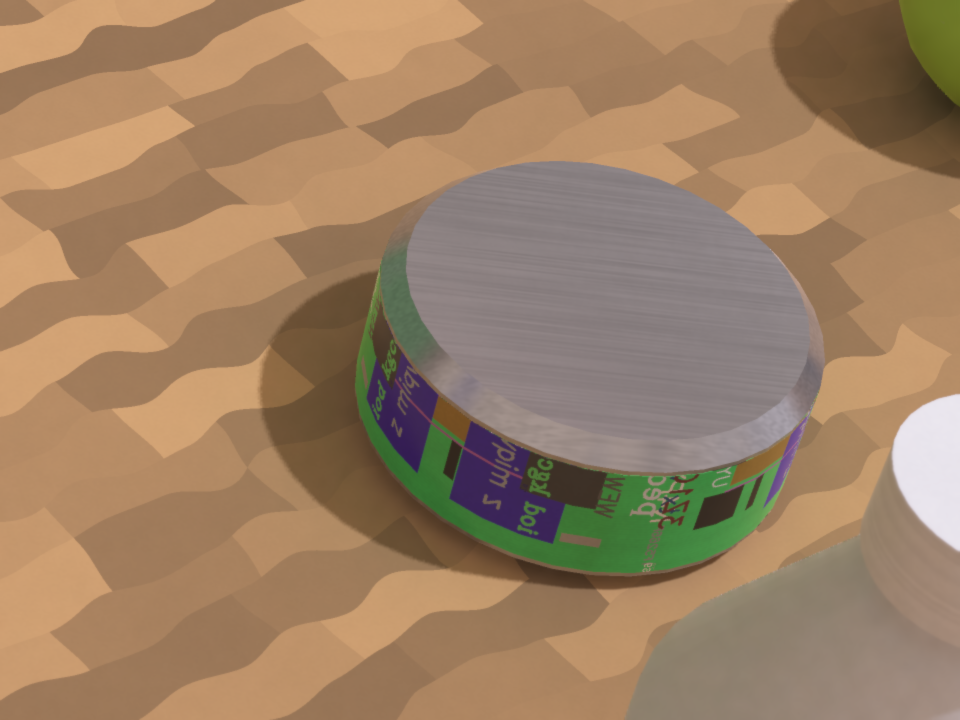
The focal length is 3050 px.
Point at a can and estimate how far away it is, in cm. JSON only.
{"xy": [587, 368], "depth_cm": 54.9}
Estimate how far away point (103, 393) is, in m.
0.569
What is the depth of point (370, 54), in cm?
66.4
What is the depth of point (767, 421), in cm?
55.0
